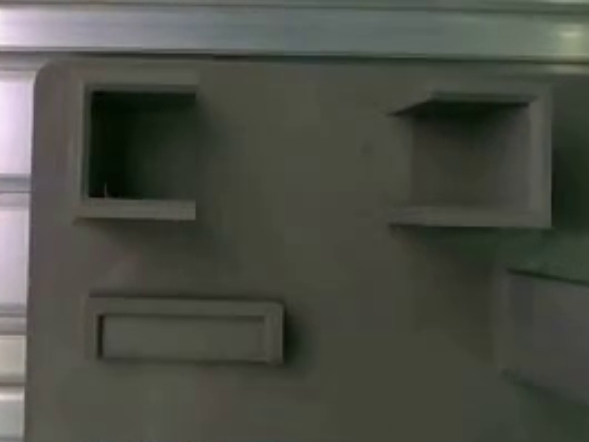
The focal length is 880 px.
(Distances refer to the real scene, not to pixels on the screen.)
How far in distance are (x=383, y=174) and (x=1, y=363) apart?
5.17 inches

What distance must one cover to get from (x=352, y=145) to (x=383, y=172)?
0.041 feet

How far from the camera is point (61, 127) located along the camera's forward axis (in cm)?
26.1

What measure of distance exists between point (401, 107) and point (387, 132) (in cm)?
1.3

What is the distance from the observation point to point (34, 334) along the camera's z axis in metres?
0.260

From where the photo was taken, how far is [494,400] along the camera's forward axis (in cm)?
28.6

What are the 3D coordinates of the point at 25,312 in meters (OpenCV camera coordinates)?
(-0.081, 0.028, 0.260)

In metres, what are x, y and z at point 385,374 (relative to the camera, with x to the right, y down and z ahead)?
(0.027, 0.046, 0.280)

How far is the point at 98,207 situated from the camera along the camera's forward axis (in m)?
0.224

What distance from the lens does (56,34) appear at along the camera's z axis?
26.6 centimetres

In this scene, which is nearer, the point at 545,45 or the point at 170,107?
the point at 170,107

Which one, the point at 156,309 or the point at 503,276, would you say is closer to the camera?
the point at 156,309

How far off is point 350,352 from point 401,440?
1.23 inches

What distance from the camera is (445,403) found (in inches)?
11.15

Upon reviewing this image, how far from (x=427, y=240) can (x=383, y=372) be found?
0.042 meters

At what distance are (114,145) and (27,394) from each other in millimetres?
80

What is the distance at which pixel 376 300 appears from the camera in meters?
0.278

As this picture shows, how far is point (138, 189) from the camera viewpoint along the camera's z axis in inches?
10.42

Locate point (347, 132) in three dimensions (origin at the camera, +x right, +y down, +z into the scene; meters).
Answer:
(0.016, -0.027, 0.275)

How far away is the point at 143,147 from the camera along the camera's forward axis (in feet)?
0.868

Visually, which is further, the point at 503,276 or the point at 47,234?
the point at 503,276
